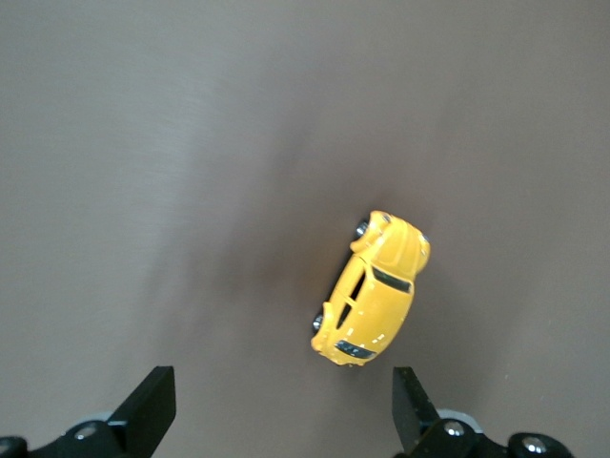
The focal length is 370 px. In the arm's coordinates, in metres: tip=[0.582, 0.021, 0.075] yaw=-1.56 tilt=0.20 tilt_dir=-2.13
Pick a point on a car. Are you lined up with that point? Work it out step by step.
Car: at (374, 291)
Going straight down, the gripper lands at: (271, 303)
Gap right in the picture ~ 0.059 m
Gap up in the picture ~ 0.014 m
Picture right, in the arm's axes = (cos(yaw), sin(yaw)) = (cos(-1.56), sin(-1.56)) = (0.011, -1.000)
Picture up, in the arm's axes = (-sin(yaw), cos(yaw)) = (1.000, 0.011)
Move = gap right * picture right + gap up * picture up = 0.059 * (0.011, -1.000) + 0.014 * (1.000, 0.011) = (0.015, -0.059) m
Target = tip + move = (0.582, 0.021) + (0.015, -0.059) = (0.597, -0.038) m
Distance to move = sqrt(0.015**2 + (-0.059)**2) = 0.061 m
Lined up (within 0.02 m)? 0.061 >= 0.02, so no
